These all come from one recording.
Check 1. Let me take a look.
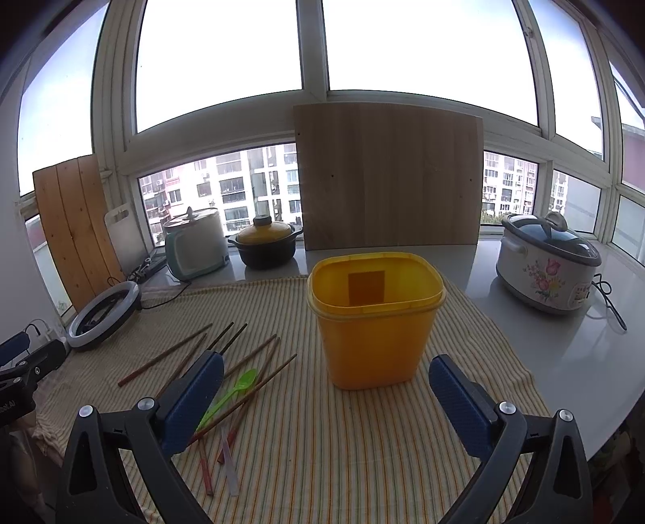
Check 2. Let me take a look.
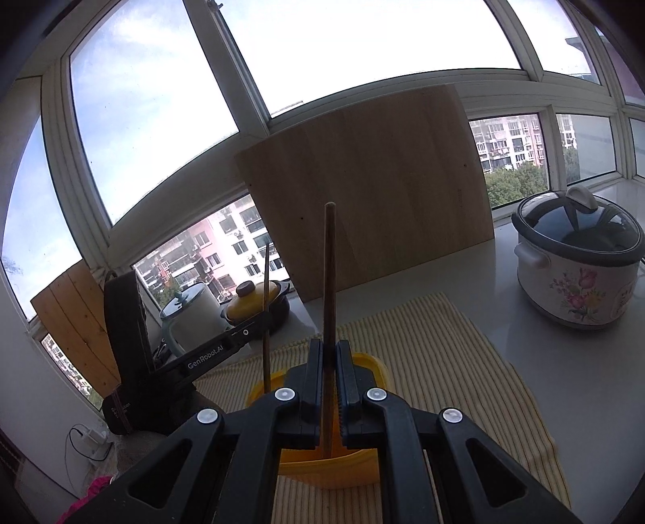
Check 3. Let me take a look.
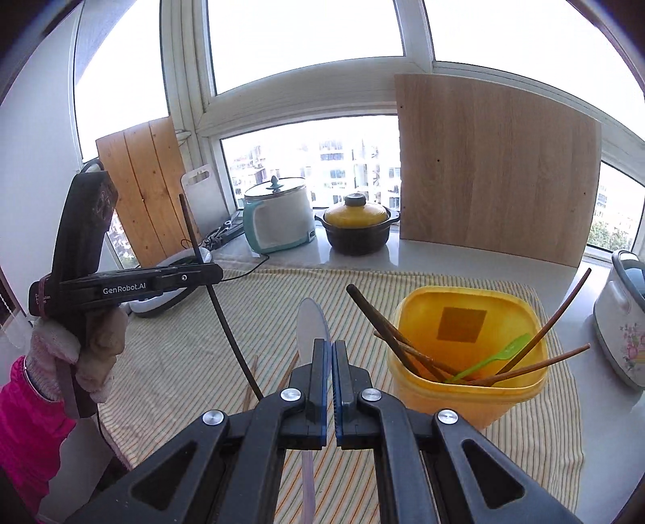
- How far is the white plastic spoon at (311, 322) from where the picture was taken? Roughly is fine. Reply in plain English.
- From the lens, the white plastic spoon at (311, 322) is about 6 inches away.
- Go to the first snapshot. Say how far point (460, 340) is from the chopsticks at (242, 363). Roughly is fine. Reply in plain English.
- The direct distance between point (460, 340) and the chopsticks at (242, 363) works out to 13 inches.
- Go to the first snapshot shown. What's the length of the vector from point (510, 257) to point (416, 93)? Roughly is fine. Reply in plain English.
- The distance of point (510, 257) from point (416, 93) is about 22 inches.
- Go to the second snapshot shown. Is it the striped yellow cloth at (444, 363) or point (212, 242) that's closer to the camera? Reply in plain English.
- Of the striped yellow cloth at (444, 363) and point (212, 242), the lower depth value goes to the striped yellow cloth at (444, 363).
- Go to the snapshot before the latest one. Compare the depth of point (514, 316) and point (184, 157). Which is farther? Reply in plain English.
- Of point (514, 316) and point (184, 157), the more remote from the camera is point (184, 157).
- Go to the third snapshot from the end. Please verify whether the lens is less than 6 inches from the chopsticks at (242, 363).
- no
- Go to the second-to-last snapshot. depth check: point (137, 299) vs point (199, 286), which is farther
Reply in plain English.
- Looking at point (137, 299) and point (199, 286), the one further back is point (199, 286).
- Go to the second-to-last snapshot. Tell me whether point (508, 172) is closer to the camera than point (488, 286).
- no
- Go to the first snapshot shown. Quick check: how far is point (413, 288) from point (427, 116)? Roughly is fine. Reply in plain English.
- distance from point (413, 288) to point (427, 116) is roughly 21 inches
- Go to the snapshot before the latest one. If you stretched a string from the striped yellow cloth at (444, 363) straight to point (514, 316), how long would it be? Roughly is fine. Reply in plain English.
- The straight-line distance between the striped yellow cloth at (444, 363) and point (514, 316) is 6 inches.
